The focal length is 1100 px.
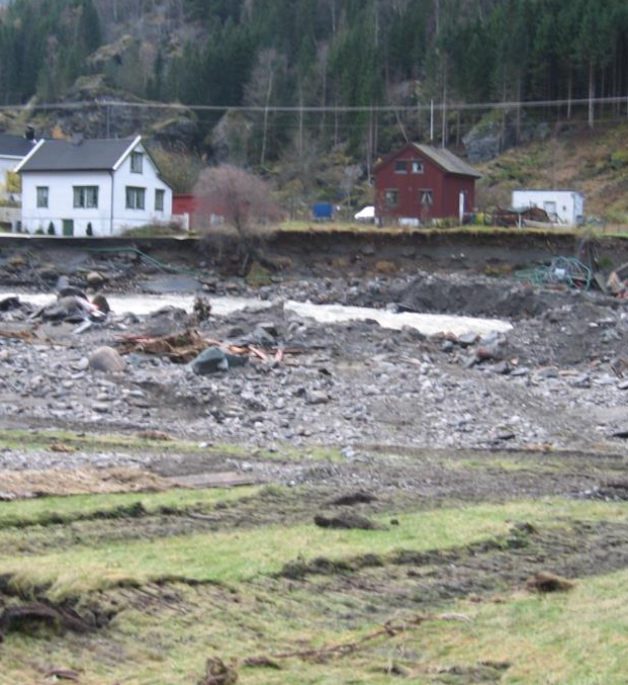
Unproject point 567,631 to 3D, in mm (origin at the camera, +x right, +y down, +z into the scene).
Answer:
(1859, 2118, 8165)

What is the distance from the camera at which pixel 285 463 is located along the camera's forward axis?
1560cm

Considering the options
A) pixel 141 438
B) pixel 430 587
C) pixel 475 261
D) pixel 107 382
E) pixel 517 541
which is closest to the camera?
pixel 430 587

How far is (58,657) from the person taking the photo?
7201 mm

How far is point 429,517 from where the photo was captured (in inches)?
474

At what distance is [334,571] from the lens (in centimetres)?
943

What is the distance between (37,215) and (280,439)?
53.0 meters

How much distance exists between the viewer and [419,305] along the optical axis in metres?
45.2

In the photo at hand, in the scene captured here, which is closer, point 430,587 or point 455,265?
point 430,587

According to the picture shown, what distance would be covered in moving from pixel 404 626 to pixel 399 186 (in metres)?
60.9

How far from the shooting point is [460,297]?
44311mm

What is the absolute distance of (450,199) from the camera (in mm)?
67369

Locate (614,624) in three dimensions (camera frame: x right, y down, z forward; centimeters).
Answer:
(226, 212, 838)

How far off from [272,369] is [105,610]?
16156mm

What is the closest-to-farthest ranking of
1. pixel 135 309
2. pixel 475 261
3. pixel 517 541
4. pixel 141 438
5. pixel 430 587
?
pixel 430 587 → pixel 517 541 → pixel 141 438 → pixel 135 309 → pixel 475 261

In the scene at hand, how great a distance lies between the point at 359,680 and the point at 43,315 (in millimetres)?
27877

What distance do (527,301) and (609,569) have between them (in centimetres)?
3252

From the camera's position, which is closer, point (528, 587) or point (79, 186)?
point (528, 587)

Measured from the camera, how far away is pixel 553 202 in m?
63.0

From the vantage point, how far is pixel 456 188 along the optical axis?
223 feet

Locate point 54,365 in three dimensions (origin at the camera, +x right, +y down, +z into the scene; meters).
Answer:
(-5.55, 0.50, 23.46)

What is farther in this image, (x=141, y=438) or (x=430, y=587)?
(x=141, y=438)

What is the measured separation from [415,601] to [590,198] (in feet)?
219
